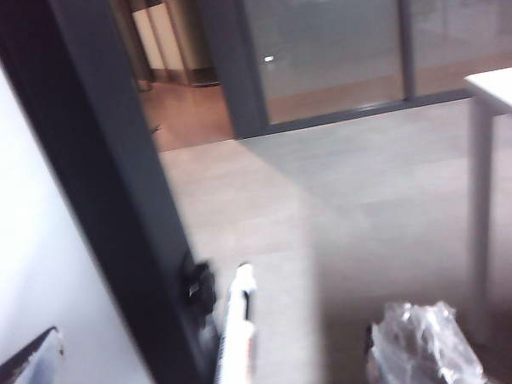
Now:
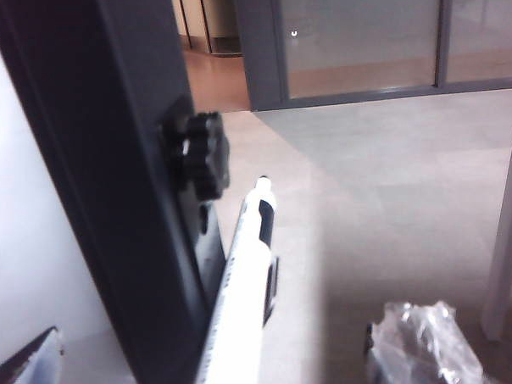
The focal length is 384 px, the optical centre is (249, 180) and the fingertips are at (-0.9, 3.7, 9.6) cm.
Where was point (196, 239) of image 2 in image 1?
[199, 333]
